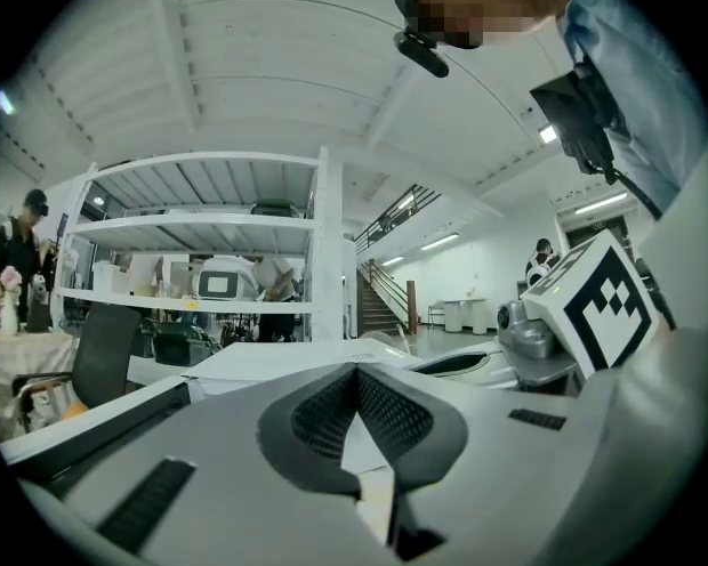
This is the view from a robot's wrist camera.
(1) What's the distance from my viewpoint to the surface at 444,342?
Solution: about 2839 mm
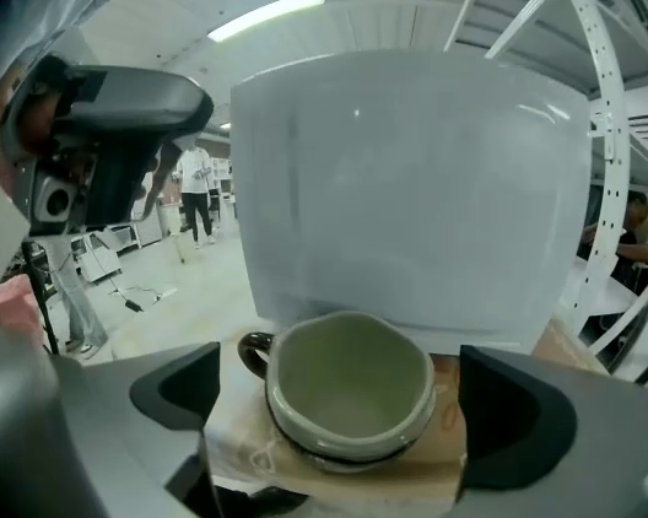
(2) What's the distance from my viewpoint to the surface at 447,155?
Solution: about 95 mm
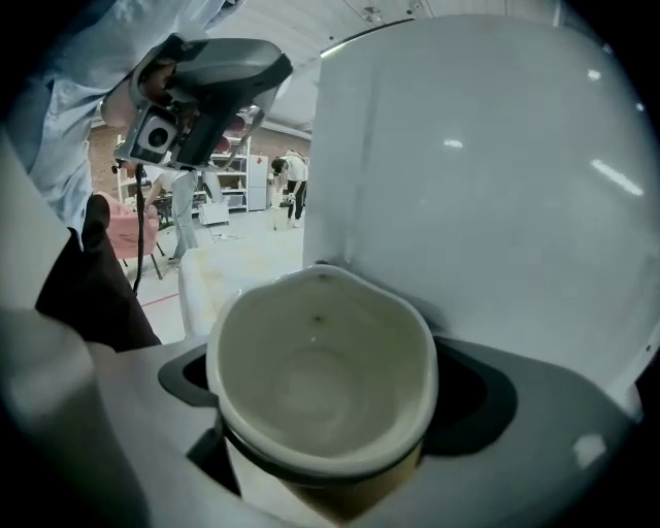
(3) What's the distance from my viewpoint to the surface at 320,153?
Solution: about 117 mm
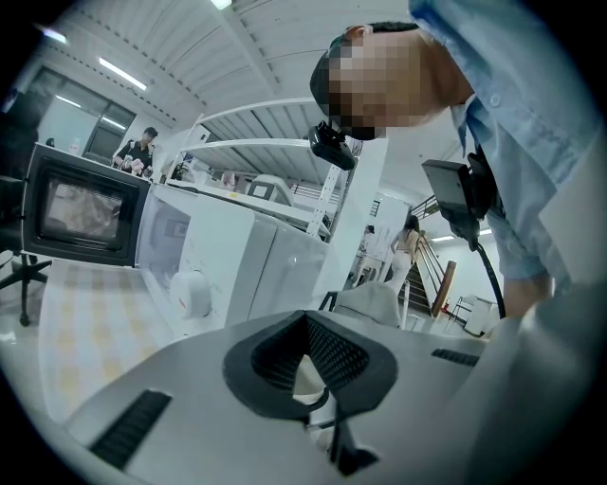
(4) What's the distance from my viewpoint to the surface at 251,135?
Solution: about 1429 mm
